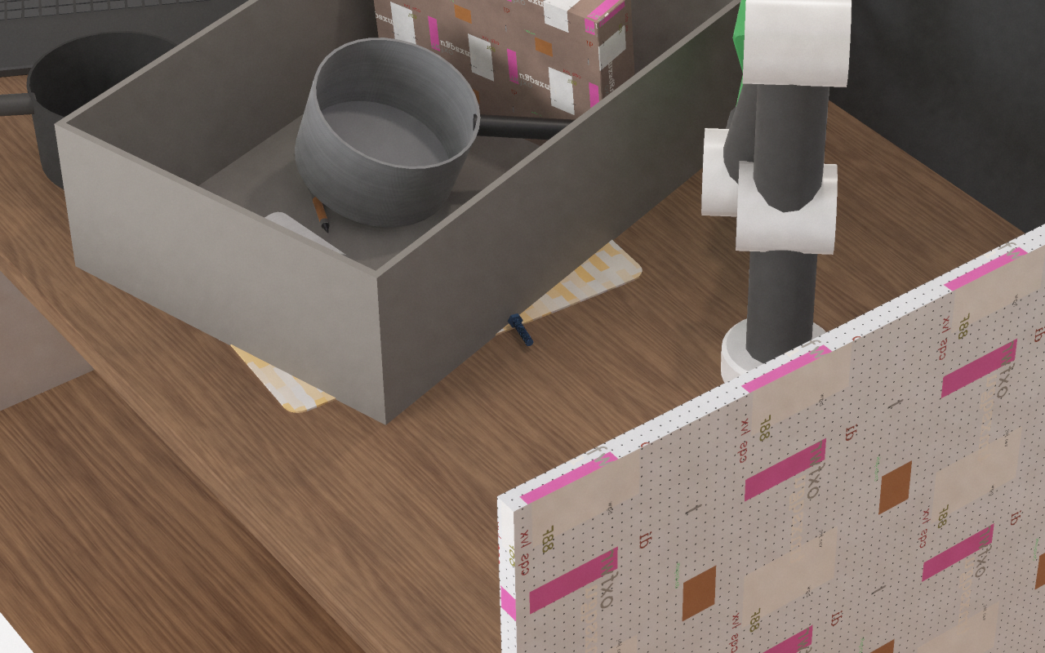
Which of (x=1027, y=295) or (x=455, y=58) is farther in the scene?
(x=455, y=58)

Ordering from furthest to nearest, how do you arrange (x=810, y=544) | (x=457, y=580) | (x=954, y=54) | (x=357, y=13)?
1. (x=357, y=13)
2. (x=954, y=54)
3. (x=457, y=580)
4. (x=810, y=544)

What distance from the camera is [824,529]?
2.196 m

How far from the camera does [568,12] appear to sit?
8.811 ft

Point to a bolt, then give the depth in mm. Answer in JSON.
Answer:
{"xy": [520, 328], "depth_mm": 2590}

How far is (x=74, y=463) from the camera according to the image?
3665mm

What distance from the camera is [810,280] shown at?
8.051ft

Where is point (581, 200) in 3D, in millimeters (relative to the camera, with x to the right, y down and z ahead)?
(57, -122, 2634)

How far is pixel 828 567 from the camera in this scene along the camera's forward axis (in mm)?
2228

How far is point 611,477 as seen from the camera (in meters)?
1.990

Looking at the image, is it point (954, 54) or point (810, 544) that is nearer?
point (810, 544)

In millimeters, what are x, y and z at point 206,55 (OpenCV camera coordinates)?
(-315, -270, 2722)

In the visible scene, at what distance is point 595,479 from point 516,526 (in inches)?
2.81

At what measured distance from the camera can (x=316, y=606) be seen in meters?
3.445

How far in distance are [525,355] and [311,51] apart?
18.91 inches

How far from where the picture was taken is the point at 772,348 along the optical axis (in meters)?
2.492

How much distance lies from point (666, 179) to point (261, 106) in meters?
0.429

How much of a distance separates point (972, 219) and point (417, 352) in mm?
609
